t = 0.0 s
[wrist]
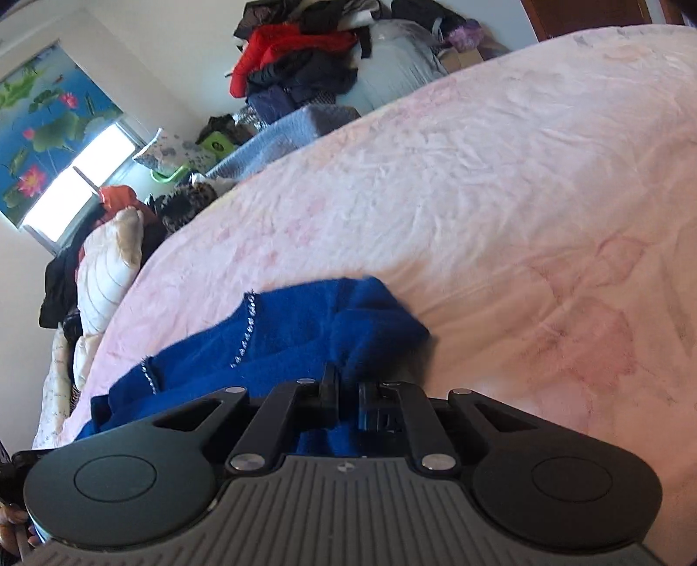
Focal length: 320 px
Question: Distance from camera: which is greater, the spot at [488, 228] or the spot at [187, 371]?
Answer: spot at [187, 371]

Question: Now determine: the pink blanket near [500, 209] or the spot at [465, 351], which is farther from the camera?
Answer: pink blanket near [500, 209]

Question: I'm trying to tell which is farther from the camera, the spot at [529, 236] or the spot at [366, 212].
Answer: spot at [366, 212]

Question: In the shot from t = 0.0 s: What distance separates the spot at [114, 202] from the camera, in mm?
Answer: 828

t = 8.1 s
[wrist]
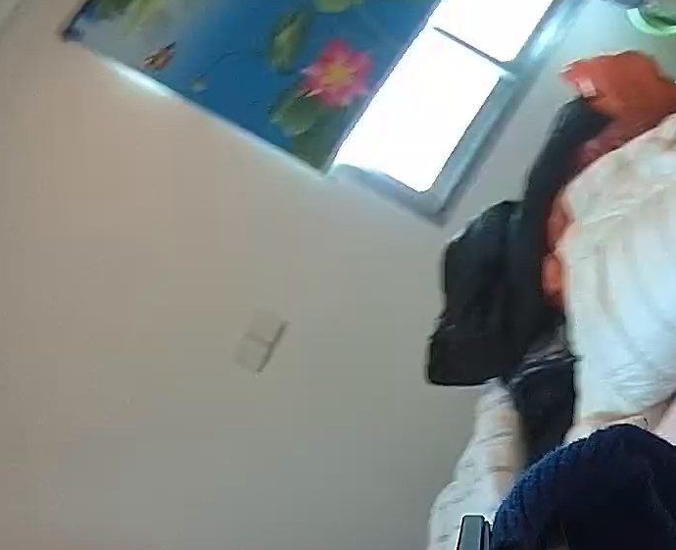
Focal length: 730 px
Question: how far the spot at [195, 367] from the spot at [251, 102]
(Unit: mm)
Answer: 839

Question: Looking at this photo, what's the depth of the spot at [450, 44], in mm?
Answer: 2286

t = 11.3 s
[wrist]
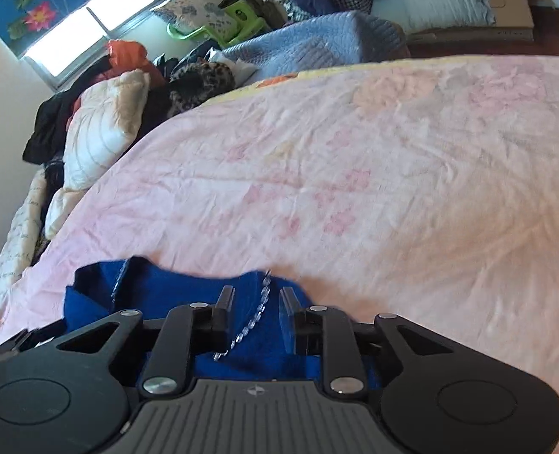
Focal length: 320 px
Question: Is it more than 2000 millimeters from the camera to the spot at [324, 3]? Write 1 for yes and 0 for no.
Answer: 0

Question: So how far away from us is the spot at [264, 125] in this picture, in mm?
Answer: 380

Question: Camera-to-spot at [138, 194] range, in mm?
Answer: 451

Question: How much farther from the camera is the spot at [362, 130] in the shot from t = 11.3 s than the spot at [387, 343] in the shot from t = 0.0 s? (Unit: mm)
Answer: 151

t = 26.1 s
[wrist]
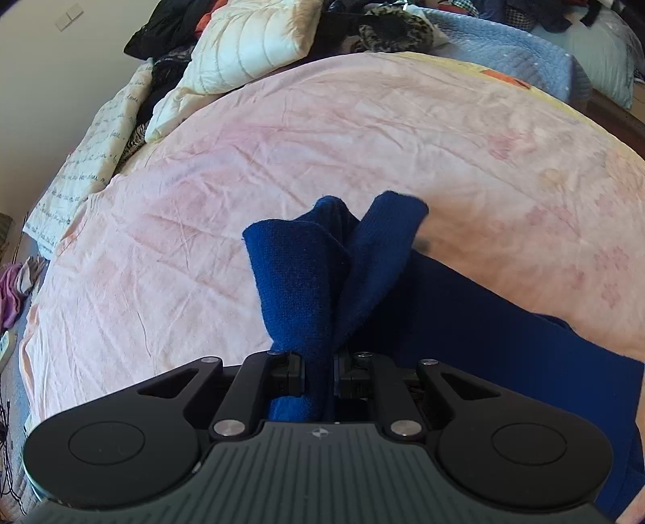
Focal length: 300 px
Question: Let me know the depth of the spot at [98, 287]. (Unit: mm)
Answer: 362

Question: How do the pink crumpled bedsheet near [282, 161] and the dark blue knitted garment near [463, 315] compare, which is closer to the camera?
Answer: dark blue knitted garment

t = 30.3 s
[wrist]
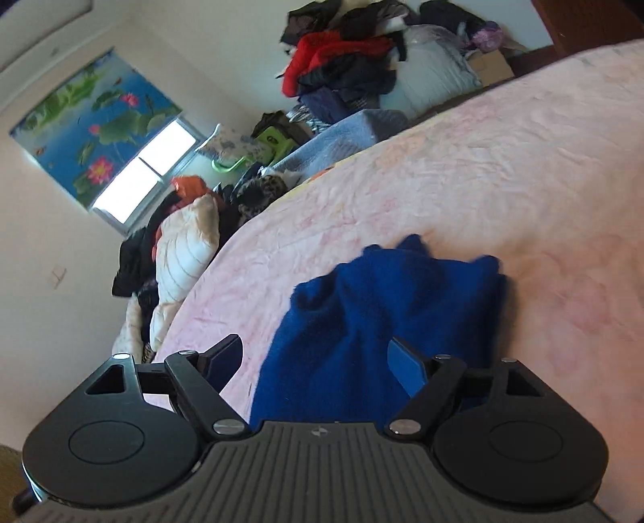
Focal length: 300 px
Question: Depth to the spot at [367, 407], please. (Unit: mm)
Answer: 176

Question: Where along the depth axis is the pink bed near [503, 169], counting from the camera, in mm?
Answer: 249

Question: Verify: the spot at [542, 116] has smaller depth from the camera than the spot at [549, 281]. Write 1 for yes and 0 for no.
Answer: 0

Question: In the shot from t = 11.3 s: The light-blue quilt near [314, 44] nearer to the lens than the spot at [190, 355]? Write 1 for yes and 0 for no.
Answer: 0

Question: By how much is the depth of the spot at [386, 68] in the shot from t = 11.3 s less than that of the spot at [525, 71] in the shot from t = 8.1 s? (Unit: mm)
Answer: 1898

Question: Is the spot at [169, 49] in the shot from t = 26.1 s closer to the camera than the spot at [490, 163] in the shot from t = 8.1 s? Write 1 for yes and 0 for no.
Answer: 1

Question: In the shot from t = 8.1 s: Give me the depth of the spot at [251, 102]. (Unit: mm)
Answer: 2284

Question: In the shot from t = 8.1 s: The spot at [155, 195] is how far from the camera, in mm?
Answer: 2270

